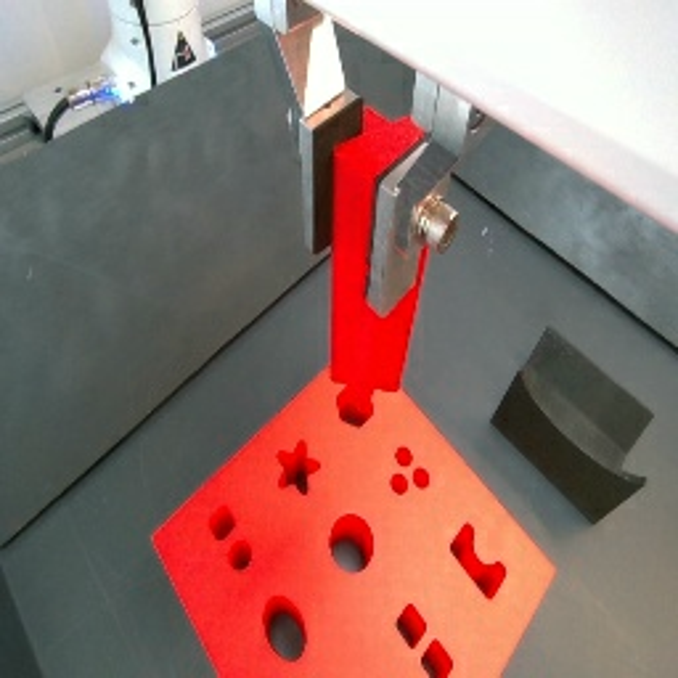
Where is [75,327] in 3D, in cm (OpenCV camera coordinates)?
(-23.7, -1.0, 38.1)

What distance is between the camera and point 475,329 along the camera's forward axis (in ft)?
1.652

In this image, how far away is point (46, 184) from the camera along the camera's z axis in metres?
0.367

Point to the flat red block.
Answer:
(358,557)

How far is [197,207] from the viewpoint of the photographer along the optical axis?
438 mm

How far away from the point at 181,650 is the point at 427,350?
0.332 metres

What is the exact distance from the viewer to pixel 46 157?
36.7 cm

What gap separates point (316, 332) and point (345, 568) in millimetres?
203

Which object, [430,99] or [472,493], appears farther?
[472,493]

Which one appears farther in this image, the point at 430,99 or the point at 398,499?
the point at 398,499

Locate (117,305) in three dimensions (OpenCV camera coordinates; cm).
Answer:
(-20.7, -2.6, 40.0)

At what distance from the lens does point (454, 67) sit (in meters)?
0.076

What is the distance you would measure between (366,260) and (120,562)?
0.339 m

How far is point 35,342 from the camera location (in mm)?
365

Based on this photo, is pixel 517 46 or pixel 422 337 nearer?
pixel 517 46

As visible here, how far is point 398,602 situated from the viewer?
0.313 m

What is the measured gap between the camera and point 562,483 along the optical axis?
407mm

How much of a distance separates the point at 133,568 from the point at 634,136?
408mm
